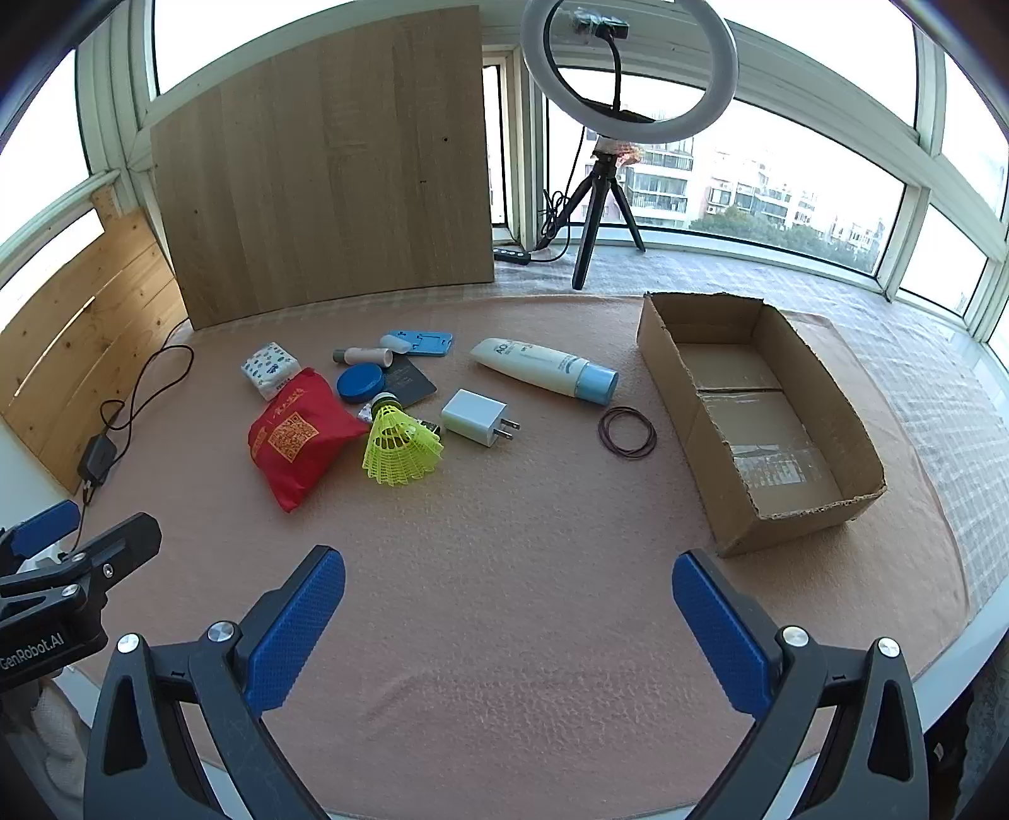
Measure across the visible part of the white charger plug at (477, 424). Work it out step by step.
Actual size ≈ 3.8 cm
Edge pixels: (471, 439), (489, 399)
Size in the image = √((489 − 471)² + (439 − 399)²) = 44 px
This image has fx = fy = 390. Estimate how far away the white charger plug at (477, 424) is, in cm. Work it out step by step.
Depth = focal length × actual size ÷ size in the image = 390 × 3.8 ÷ 44 = 33.7 cm
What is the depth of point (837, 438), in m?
0.271
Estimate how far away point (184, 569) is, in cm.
25.1
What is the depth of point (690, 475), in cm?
29.9
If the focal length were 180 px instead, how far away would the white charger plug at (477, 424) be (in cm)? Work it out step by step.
Depth = focal length × actual size ÷ size in the image = 180 × 3.8 ÷ 44 = 15.5 cm
